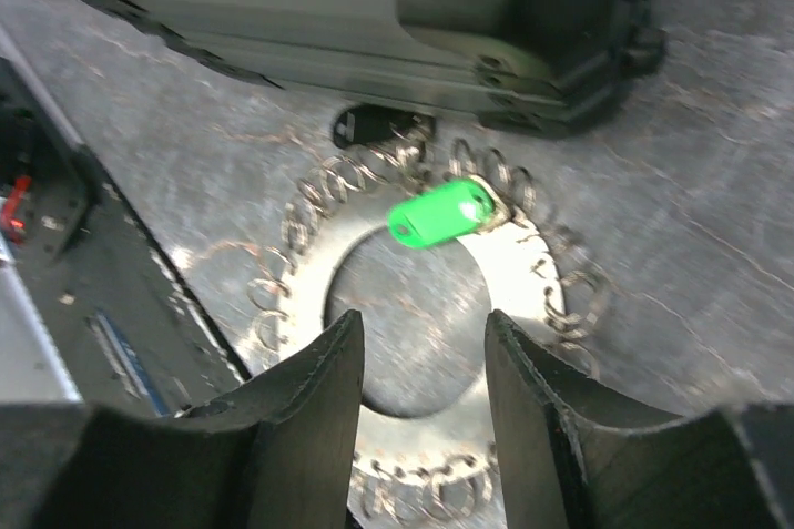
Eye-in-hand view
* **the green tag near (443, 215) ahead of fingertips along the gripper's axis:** 5.7 centimeters.
